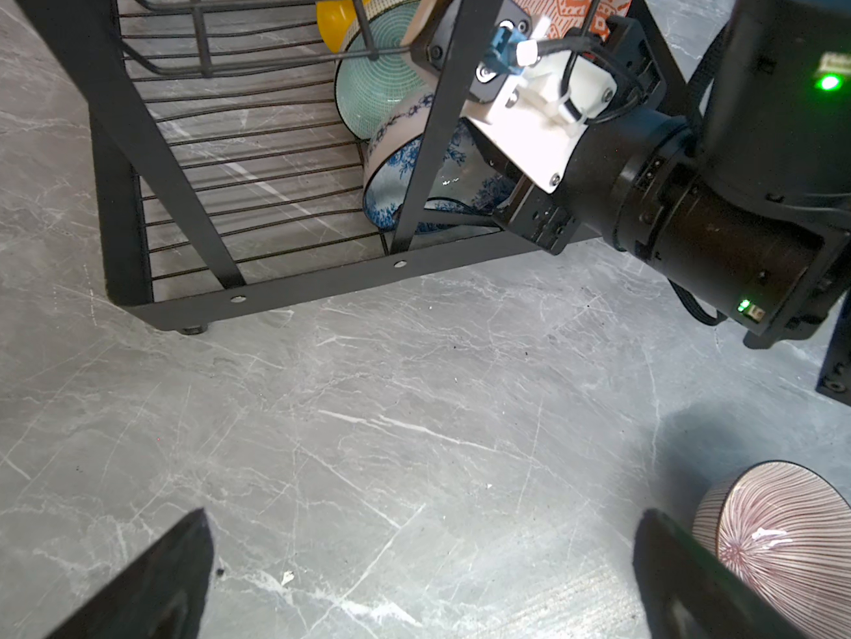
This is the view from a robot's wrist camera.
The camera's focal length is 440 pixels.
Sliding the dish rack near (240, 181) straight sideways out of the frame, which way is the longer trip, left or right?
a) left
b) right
b

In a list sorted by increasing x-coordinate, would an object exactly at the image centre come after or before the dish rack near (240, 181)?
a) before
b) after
b

